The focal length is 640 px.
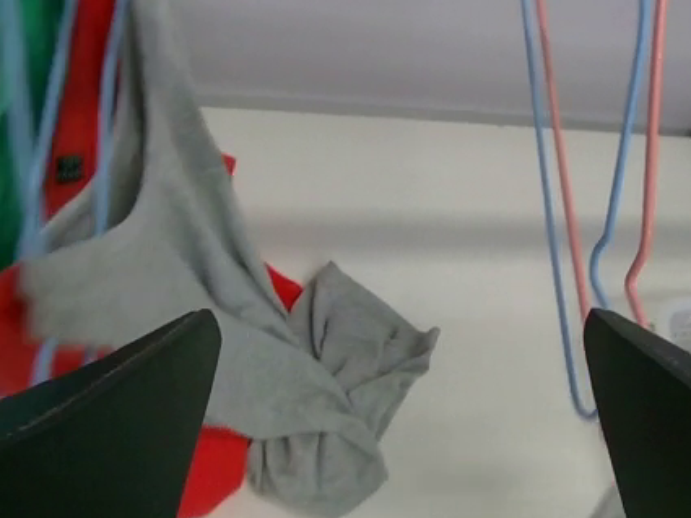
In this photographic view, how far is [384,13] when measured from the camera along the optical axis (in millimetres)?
661

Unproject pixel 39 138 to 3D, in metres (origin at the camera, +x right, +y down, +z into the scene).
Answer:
(-0.157, -0.062, 0.342)

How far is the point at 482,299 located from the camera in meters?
0.641

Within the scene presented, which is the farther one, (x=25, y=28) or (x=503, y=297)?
(x=503, y=297)

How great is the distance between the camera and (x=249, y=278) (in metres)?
0.495

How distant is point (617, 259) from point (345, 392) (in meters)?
0.370

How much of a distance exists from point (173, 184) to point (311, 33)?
14.19 inches

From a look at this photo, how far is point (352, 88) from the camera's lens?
74.4cm

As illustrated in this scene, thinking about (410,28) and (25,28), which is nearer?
(25,28)

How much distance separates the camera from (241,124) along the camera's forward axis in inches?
27.62

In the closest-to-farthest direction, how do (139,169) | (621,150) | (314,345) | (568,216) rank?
1. (139,169)
2. (314,345)
3. (568,216)
4. (621,150)

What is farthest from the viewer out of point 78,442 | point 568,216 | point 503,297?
point 568,216

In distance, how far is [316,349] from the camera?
1.834ft

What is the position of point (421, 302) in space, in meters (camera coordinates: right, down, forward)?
(0.076, 0.043, 0.626)

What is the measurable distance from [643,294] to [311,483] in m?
0.429

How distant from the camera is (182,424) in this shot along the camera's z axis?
132 mm

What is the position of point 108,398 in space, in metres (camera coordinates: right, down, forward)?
(-0.036, 0.021, 0.101)

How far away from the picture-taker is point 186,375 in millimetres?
134

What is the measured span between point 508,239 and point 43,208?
476 millimetres

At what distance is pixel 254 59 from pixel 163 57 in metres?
0.344

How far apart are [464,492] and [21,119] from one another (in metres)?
0.427

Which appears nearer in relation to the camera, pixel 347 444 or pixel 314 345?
pixel 347 444

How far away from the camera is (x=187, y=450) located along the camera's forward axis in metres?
0.135
